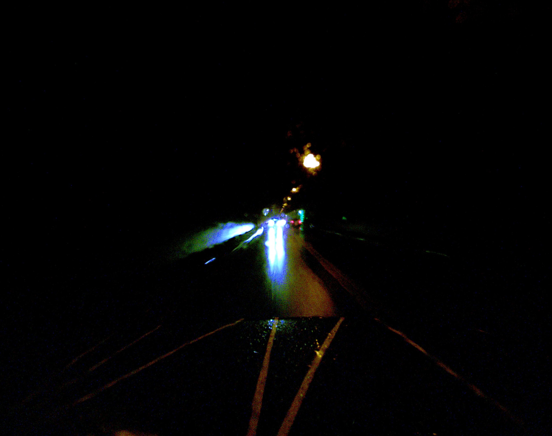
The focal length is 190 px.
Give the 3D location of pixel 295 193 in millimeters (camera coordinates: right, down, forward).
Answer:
(2470, -3694, 26622)

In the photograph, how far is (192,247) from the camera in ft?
26.3

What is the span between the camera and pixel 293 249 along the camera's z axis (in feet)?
33.2

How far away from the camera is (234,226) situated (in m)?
15.8

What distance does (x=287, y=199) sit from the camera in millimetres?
36101

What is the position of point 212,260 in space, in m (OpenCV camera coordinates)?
(-2.48, 1.54, 7.46)

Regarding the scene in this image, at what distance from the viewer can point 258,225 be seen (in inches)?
1375

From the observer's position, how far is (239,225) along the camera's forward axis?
1818 centimetres

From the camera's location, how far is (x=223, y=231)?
12557 mm

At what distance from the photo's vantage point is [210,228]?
34.4 feet

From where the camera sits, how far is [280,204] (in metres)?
50.9

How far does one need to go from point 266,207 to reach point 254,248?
142 feet

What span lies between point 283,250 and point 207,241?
12.7ft

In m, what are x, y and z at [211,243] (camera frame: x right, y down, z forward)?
(-3.47, 1.23, 10.21)

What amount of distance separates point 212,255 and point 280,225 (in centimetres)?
2811

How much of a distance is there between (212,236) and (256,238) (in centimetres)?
630

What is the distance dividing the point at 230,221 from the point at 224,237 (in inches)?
96.4
